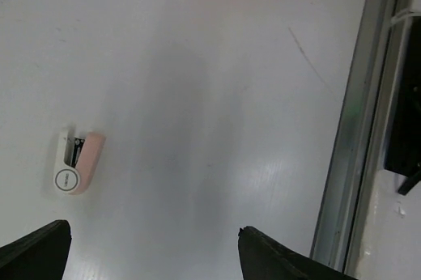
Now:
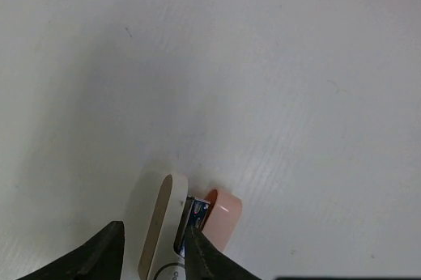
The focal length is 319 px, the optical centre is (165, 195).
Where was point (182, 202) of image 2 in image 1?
[65, 138]
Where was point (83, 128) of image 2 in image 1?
[19, 115]
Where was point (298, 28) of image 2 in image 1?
[130, 45]
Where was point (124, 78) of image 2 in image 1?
[36, 87]
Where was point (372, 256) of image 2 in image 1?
[207, 164]
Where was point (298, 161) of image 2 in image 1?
[143, 115]
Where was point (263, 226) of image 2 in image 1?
[128, 153]
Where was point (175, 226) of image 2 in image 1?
[63, 151]
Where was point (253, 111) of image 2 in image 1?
[110, 92]
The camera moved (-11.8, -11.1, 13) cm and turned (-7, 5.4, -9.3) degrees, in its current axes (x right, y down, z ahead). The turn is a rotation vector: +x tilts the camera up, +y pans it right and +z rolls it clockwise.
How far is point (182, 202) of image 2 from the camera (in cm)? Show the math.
Same point in image 1: (65, 138)
Lens distortion: small
Corrected for the turn = (65, 138) rotated by (7, -5.4, 9.3) degrees = (42, 75)
Parallax in x = 42 − 182 = -140 px
Pixels from centre = 42 − 165 = -123 px
Depth = (focal length × move right − pixels from centre × move ahead) ÷ parallax = (319 × (-11.8) − (-123) × 13) ÷ (-140) = (-3764.2 − (-1599)) ÷ (-140) = -2165.2 ÷ (-140) = 15.5 cm
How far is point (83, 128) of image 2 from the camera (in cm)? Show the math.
Same point in image 1: (19, 115)
Lens distortion: small
Corrected for the turn = (19, 115) rotated by (7, -5.4, 9.3) degrees = (-7, 39)
Parallax in x = -7 − 83 = -90 px
Pixels from centre = -7 − 165 = -172 px
Depth = (focal length × move right − pixels from centre × move ahead) ÷ parallax = (319 × (-11.8) − (-172) × 13) ÷ (-90) = (-3764.2 − (-2236)) ÷ (-90) = -1528.2 ÷ (-90) = 17.0 cm
